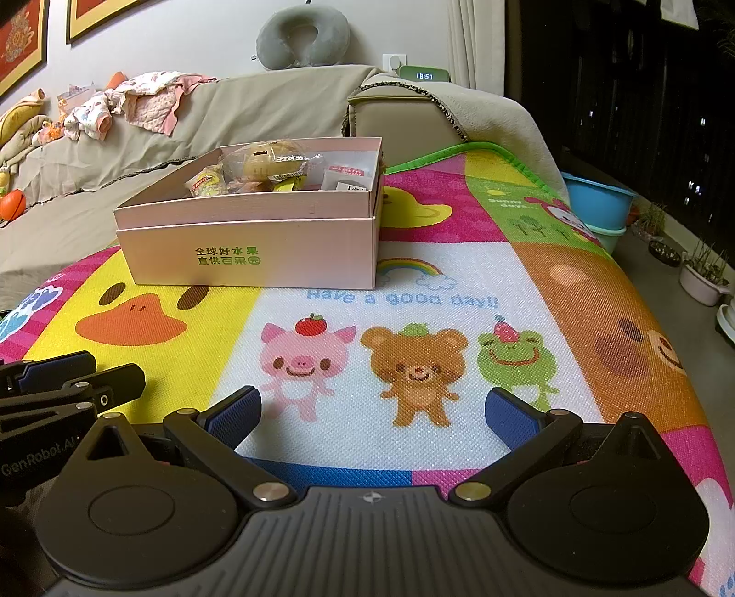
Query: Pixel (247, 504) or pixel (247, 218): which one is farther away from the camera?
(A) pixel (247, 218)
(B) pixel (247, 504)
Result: A
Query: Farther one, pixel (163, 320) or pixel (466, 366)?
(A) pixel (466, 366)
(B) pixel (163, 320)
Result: B
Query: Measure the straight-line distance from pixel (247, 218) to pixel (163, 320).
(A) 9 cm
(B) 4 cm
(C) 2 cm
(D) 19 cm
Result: A
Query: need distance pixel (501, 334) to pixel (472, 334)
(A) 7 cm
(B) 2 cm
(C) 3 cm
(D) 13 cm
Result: B
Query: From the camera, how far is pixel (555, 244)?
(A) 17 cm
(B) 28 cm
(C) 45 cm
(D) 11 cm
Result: B
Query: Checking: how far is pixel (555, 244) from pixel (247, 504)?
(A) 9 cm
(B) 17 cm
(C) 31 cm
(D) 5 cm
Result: C
